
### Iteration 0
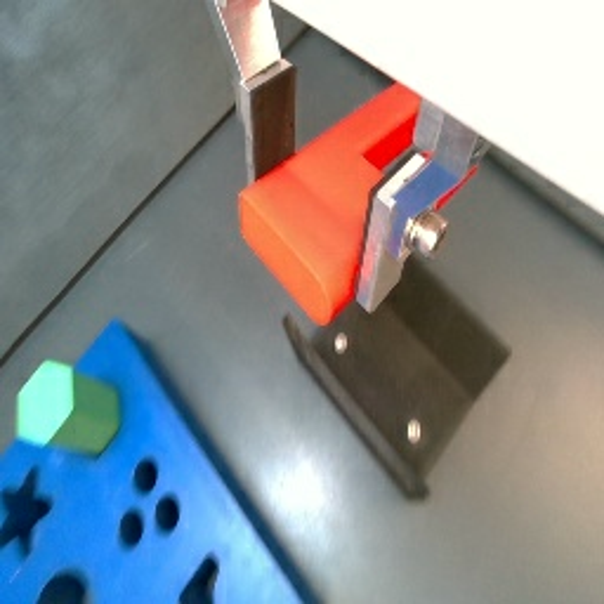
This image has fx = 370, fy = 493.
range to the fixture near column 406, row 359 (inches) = 11.7
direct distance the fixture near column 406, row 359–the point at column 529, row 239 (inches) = 5.4
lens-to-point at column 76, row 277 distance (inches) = 14.7
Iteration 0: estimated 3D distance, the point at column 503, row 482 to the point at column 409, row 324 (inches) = 4.3
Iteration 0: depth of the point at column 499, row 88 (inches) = 2.5

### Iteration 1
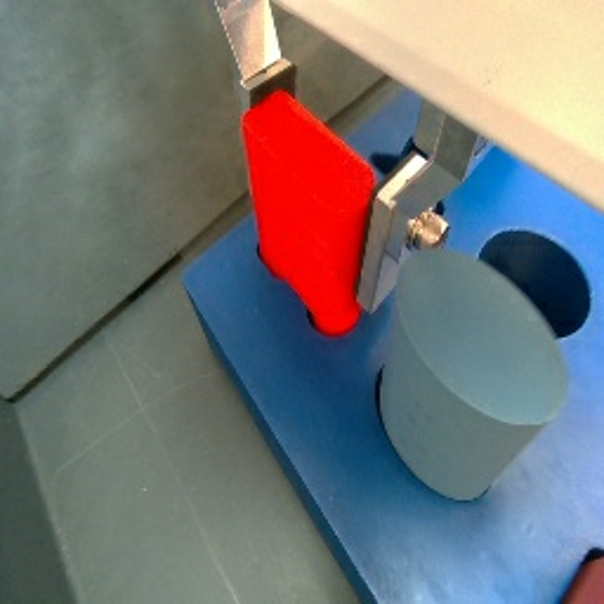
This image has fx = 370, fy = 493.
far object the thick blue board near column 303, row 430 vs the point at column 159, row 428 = point at column 159, row 428
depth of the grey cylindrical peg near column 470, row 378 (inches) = 3.4
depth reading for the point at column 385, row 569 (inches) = 4.4
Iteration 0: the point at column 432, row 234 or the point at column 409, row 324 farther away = point at column 409, row 324
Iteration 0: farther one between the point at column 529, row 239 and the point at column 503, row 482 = point at column 529, row 239
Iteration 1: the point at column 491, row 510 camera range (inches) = 4.6
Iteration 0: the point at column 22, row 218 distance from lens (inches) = 13.5
